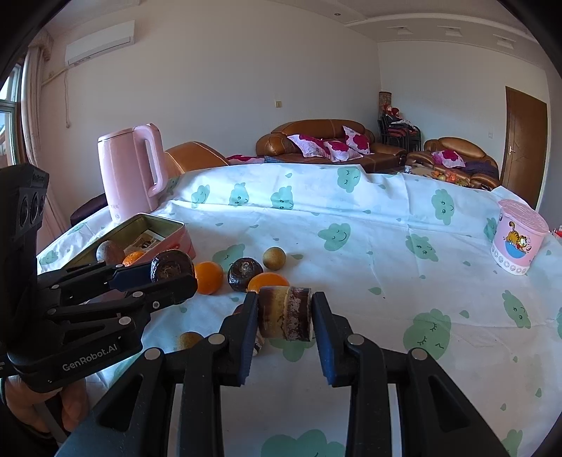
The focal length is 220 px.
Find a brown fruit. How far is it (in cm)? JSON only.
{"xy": [274, 257], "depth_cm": 23.7}
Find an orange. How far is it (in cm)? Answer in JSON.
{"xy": [209, 273], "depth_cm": 20.9}
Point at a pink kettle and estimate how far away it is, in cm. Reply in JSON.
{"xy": [131, 187], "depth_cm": 38.7}
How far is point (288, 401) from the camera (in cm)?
12.1
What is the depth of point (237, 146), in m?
2.32
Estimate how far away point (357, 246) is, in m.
0.27
